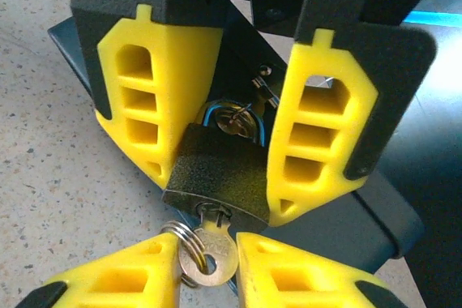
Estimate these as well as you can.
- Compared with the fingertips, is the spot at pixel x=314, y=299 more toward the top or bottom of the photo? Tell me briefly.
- The spot at pixel x=314, y=299 is closer to the bottom edge than the fingertips.
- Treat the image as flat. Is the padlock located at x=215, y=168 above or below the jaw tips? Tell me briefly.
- The padlock located at x=215, y=168 appears above the jaw tips in the image.
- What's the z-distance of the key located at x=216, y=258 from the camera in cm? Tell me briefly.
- 8.7 cm or so.
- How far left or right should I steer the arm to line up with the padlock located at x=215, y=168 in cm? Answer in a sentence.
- That's 0.2 cm right.
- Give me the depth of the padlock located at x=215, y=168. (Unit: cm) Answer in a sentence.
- The depth is 9.2 cm.
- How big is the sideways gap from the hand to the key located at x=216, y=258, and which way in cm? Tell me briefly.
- 0.2 cm right, approximately.
